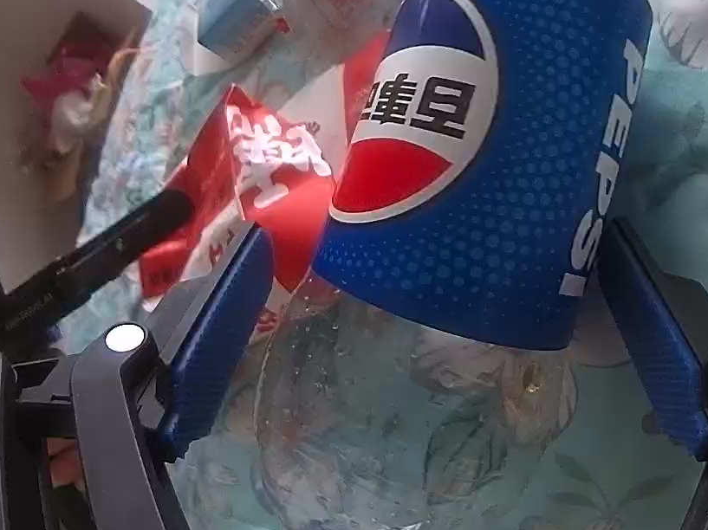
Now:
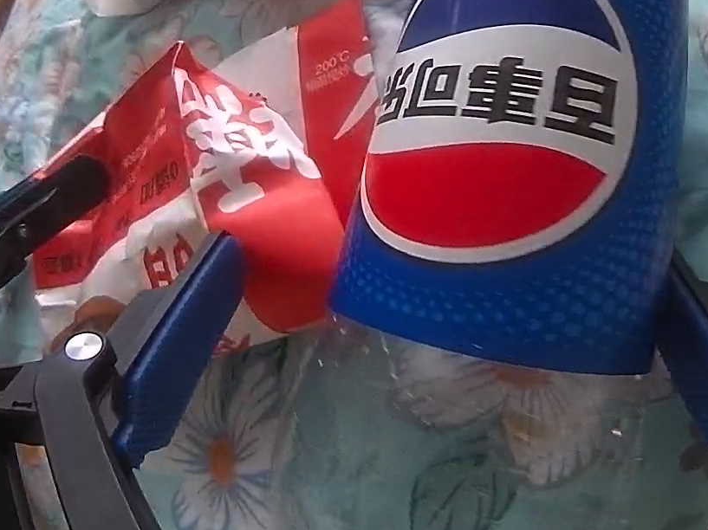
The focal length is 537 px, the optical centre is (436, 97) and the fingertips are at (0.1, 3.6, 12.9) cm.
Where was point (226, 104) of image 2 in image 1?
[270, 129]
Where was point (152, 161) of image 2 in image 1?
[217, 181]
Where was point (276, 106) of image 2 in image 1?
[321, 128]
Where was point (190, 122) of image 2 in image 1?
[236, 144]
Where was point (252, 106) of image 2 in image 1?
[290, 128]
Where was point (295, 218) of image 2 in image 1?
[311, 210]
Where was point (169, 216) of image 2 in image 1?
[223, 218]
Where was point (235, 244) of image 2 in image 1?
[265, 235]
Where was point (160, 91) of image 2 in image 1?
[220, 124]
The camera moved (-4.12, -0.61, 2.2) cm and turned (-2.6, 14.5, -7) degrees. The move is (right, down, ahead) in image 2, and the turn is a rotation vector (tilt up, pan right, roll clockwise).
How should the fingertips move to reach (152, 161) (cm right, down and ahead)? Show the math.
In image 1: (217, 181)
Lens distortion: too large to triangulate
Estimated depth ≈ 14.1 cm
Right of the camera ≈ -8.4 cm
Down from the camera ≈ 1.9 cm
Offset = (right, down, depth) - fingertips = (-8.4, 1.9, 14.1) - (0.1, 3.6, 12.9) = (-8.5, -1.7, 1.2) cm
Between the fingers? no
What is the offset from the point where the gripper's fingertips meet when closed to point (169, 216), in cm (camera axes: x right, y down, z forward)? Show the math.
In image 1: (223, 218)
Lens distortion: too large to triangulate
Estimated depth ≈ 12.6 cm
Right of the camera ≈ -7.0 cm
Down from the camera ≈ 3.1 cm
Offset = (right, down, depth) - fingertips = (-7.0, 3.1, 12.6) - (0.1, 3.6, 12.9) = (-7.1, -0.5, -0.3) cm
Between the fingers? no
